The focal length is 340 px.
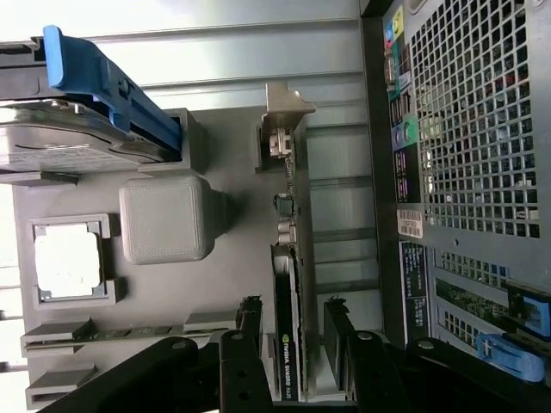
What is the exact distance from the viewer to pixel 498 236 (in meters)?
0.137

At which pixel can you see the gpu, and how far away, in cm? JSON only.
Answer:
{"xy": [287, 292], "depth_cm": 17.6}

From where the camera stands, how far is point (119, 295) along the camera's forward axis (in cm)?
24.7

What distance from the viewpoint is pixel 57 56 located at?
9.0cm

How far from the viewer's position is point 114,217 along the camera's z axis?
0.248 m

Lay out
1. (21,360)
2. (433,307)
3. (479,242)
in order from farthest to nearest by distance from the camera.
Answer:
(21,360) > (433,307) > (479,242)

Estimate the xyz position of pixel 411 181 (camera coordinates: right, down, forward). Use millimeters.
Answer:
(87, -19, 215)

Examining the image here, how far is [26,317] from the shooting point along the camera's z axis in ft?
0.823

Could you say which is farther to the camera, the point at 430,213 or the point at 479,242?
the point at 430,213

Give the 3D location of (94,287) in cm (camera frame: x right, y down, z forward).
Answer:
(-12.8, 5.5, 23.9)

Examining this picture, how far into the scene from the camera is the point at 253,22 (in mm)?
254

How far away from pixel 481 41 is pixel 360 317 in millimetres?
197

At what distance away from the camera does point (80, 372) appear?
0.247m

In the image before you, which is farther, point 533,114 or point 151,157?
point 151,157

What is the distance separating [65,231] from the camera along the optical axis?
0.772 ft

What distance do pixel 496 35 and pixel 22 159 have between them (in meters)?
0.221

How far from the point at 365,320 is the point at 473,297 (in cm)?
10.0

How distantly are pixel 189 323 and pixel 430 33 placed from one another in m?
0.229
